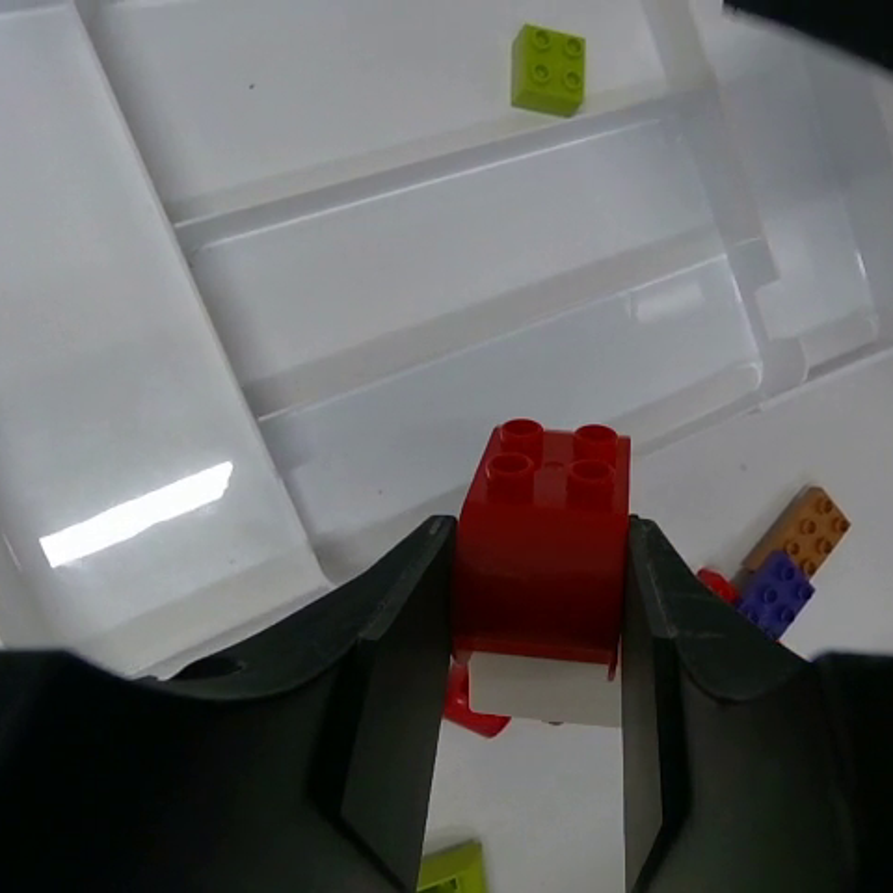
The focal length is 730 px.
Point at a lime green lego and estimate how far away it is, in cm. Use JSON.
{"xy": [546, 56], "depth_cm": 34.3}
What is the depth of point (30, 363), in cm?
28.7
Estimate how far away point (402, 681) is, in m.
0.10
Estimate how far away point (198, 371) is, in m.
0.31
